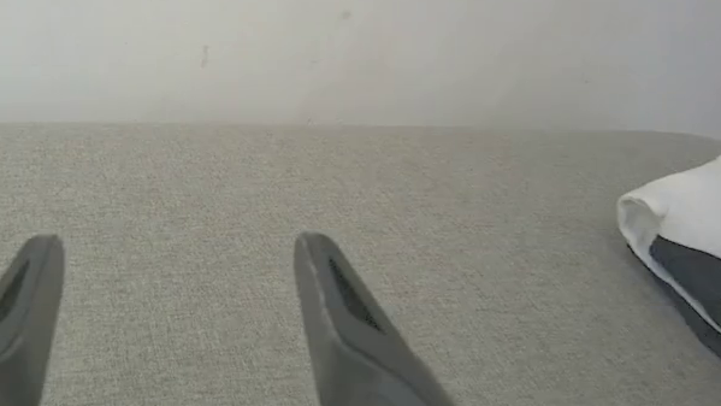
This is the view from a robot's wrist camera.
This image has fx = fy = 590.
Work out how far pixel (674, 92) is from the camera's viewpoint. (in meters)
0.821 meters
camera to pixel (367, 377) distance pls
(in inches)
3.0 inches
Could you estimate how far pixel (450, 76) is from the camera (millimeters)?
646 millimeters
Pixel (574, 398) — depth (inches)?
10.8 inches
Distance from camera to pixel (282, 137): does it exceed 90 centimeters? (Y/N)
N
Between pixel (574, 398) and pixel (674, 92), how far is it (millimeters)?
655 millimeters
